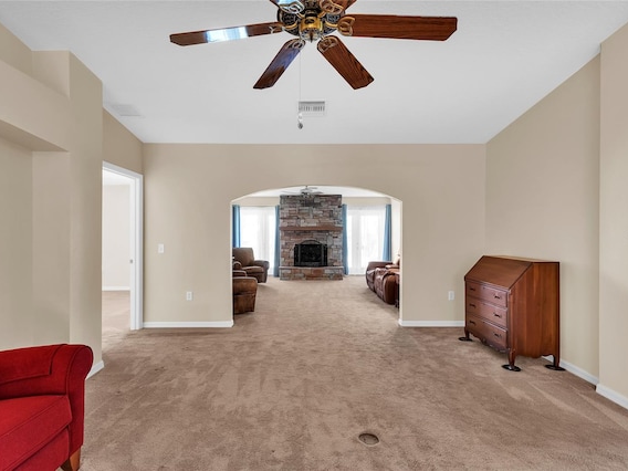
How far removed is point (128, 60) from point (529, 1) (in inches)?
121

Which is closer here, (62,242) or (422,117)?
(62,242)

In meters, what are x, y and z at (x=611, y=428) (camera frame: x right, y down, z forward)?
(1.98, 1.28, 2.01)

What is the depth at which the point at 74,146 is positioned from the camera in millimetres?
2584

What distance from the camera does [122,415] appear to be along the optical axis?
2.15 meters

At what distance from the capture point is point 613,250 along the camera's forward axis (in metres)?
2.34

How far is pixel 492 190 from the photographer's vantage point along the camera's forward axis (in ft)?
13.4

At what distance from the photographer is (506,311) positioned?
2.99 m

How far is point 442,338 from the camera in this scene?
12.3ft

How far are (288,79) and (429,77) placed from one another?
1.33 m

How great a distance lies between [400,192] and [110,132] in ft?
12.1

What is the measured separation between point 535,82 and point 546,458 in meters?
3.10

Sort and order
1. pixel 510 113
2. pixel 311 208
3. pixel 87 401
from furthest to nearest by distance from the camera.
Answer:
pixel 311 208, pixel 510 113, pixel 87 401

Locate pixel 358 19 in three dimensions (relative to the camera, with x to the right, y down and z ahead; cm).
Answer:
(21, -102, 142)

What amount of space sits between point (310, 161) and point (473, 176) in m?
2.30

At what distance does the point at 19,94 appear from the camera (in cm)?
209

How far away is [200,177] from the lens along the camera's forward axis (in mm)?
4227

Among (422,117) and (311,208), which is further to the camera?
(311,208)

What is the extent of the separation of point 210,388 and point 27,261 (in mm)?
1808

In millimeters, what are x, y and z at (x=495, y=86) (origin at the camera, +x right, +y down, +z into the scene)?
(1789, -1462, 2977)

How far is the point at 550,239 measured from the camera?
122 inches

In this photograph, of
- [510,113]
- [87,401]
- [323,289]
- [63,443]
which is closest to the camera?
[63,443]

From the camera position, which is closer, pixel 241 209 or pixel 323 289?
pixel 323 289
